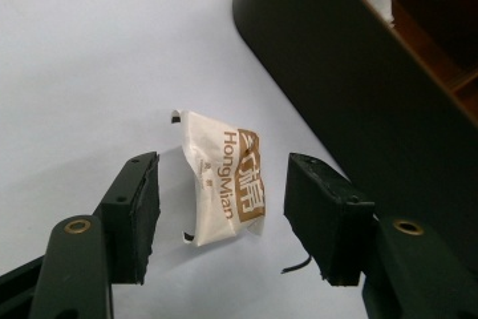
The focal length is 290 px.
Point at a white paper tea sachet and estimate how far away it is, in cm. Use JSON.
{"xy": [219, 146], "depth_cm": 12.2}
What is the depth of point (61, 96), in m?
0.136
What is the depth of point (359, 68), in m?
0.115
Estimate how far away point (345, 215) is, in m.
0.067
